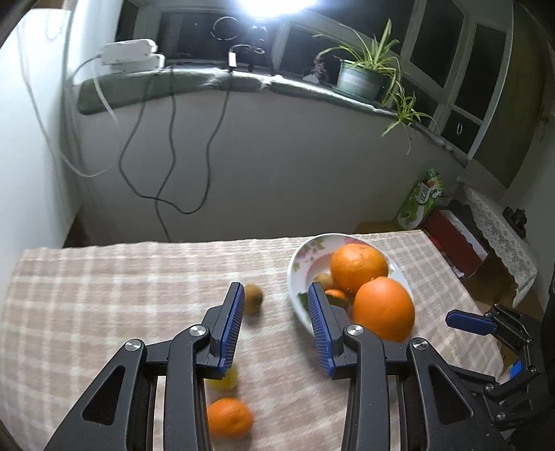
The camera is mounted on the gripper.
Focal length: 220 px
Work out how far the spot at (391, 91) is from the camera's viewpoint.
0.429 metres
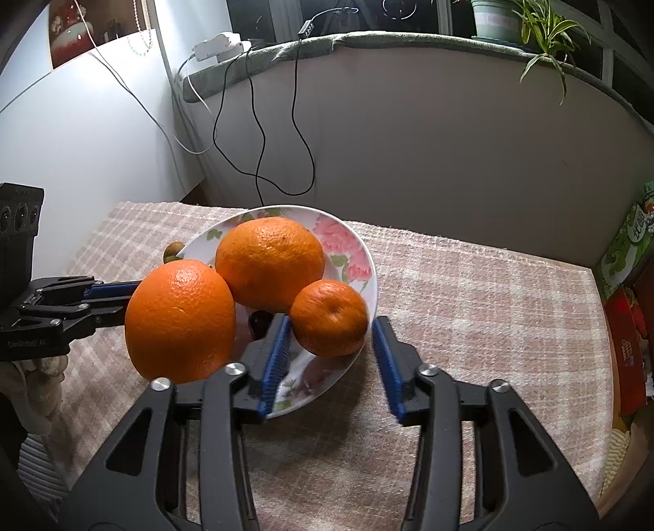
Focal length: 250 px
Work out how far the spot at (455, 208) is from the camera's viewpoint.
0.489 metres
